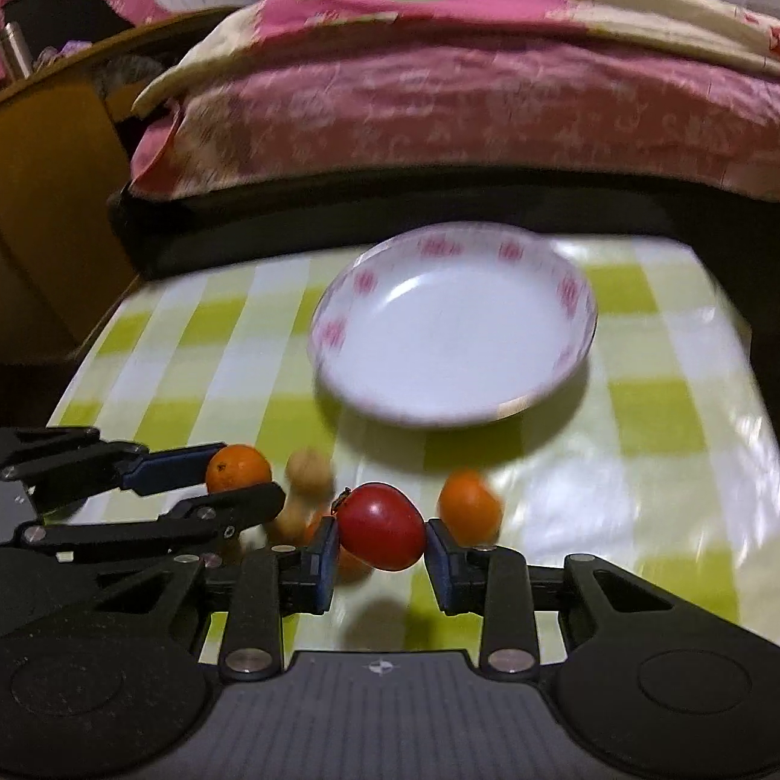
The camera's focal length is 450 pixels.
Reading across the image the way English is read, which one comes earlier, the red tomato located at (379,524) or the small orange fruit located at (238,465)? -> the small orange fruit
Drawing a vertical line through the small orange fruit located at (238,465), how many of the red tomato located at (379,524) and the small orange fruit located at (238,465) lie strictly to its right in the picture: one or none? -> one
